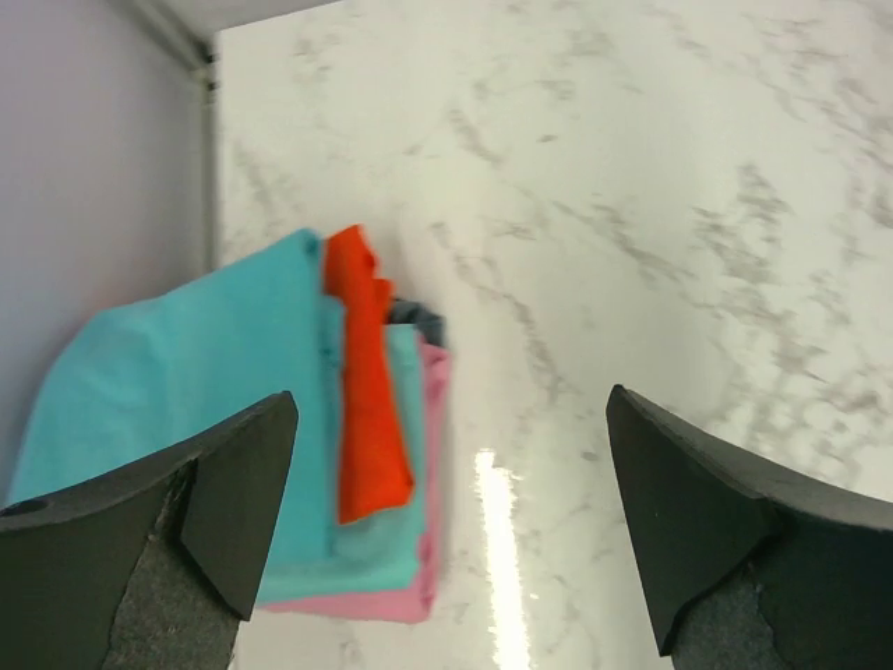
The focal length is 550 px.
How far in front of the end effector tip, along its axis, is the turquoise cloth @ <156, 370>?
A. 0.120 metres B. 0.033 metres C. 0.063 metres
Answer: A
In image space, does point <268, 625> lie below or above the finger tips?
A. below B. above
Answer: A
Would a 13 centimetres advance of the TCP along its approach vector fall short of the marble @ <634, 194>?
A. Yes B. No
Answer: A
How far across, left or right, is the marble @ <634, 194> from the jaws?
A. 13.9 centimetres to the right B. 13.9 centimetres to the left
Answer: A
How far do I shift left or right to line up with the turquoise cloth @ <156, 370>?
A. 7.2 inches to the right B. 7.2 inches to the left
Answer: B
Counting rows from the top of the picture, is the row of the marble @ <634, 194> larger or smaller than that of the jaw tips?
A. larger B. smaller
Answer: B
